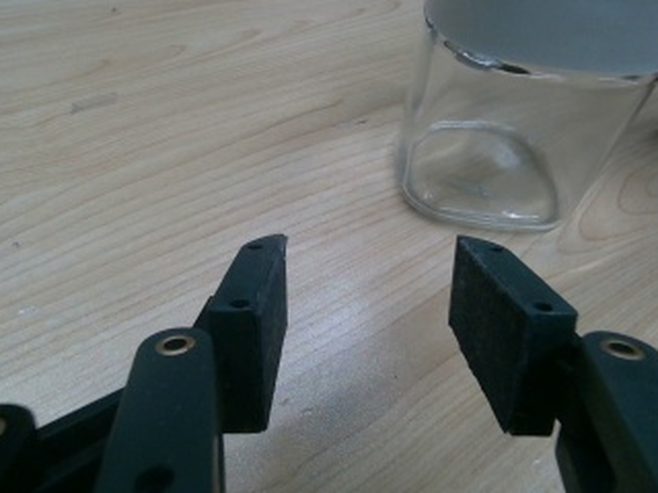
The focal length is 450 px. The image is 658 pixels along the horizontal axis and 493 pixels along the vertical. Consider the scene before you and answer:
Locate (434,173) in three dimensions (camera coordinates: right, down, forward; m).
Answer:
(0.048, -0.033, 0.199)

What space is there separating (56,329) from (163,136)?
0.102 metres

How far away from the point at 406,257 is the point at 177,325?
0.084 m

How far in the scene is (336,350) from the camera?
139 mm

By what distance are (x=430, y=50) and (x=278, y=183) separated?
0.269 ft

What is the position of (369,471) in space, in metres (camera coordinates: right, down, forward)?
(0.011, 0.059, 0.116)

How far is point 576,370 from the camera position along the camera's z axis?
67 millimetres

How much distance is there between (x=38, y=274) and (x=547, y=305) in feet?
0.506

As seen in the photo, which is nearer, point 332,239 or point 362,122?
point 332,239

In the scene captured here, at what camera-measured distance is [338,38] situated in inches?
11.13

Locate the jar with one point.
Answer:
[496, 155]

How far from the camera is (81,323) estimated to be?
0.138 metres

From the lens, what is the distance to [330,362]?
136 millimetres

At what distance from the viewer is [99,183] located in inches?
7.06

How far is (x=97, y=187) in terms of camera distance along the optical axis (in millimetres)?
178

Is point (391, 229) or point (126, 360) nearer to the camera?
point (126, 360)

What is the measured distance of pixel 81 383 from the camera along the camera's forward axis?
0.412 feet
